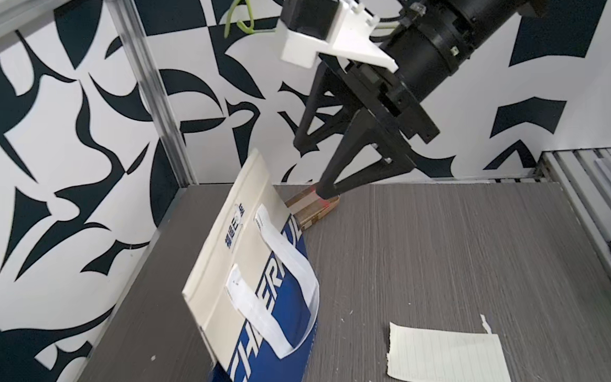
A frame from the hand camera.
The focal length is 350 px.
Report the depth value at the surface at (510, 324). 0.492m.
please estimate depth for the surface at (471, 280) 0.547m.
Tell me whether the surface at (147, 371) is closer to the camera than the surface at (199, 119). Yes.
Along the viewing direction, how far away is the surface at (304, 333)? 0.384m.
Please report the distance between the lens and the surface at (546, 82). 0.685m.
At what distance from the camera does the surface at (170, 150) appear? 0.757m.
